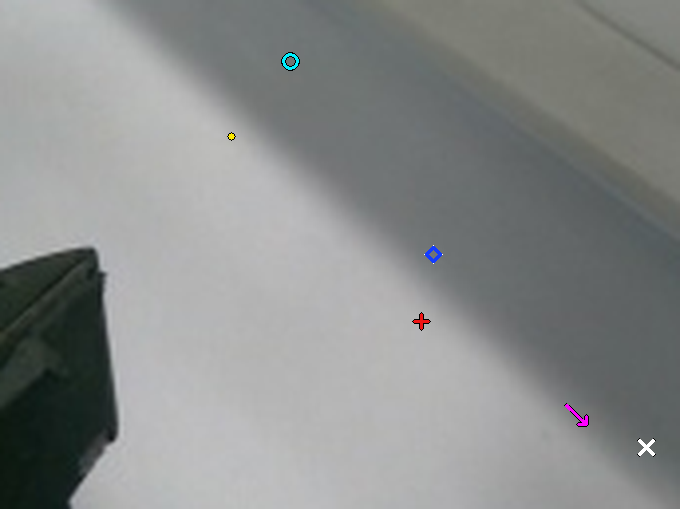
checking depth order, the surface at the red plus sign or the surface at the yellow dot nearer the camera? The surface at the red plus sign.
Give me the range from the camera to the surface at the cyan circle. ~23.1 centimetres.
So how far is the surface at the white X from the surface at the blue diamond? ~6.1 centimetres.
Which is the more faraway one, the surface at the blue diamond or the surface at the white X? The surface at the blue diamond.
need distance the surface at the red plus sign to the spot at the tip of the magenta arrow ~4.0 centimetres.
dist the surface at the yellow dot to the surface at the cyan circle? ~2.8 centimetres.
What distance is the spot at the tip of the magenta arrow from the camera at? ~16.3 centimetres.
